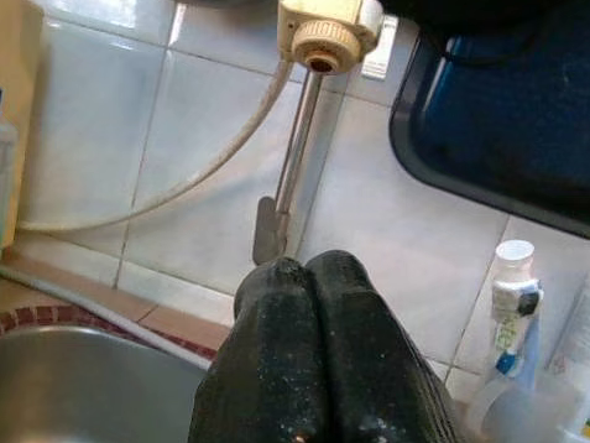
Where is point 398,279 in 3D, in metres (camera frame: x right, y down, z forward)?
(0.108, 0.061, 0.531)

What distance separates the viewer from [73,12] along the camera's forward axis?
1.734 ft

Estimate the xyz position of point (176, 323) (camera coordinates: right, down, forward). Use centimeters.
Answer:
(-12.9, 11.1, 52.4)

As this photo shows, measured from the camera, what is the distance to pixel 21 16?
1.469 ft

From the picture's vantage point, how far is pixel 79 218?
0.554 metres

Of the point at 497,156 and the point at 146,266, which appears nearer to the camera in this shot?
the point at 497,156

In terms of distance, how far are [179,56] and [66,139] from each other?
6.26 inches

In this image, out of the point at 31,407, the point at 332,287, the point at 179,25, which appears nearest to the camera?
the point at 332,287

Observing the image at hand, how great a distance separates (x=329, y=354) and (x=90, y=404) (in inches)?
19.50

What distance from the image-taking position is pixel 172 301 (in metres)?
0.557

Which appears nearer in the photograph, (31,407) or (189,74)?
(31,407)

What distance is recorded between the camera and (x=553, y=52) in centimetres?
44.0

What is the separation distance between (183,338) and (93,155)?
0.228 metres

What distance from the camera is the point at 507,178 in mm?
473

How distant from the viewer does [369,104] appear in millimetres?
511

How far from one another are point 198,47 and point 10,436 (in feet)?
1.418

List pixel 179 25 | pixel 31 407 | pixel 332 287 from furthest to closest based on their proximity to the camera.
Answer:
pixel 179 25 → pixel 31 407 → pixel 332 287

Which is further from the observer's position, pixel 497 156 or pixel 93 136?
pixel 93 136

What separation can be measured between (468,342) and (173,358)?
307mm

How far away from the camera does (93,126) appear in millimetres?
539

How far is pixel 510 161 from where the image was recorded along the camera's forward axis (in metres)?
0.468

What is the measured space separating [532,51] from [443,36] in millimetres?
74

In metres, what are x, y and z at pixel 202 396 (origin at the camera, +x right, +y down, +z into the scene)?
(-0.012, 0.022, 0.061)
